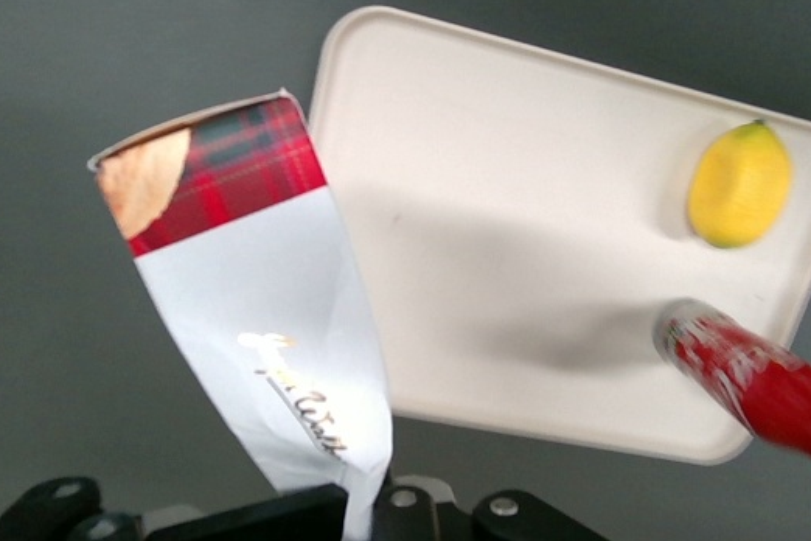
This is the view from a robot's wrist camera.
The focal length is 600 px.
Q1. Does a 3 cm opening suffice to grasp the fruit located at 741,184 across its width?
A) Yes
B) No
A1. B

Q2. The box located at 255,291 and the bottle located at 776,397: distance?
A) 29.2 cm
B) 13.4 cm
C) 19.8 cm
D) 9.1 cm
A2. A

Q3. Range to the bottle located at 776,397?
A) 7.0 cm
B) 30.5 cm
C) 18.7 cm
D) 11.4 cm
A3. B

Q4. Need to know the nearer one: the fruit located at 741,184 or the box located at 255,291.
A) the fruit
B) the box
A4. B

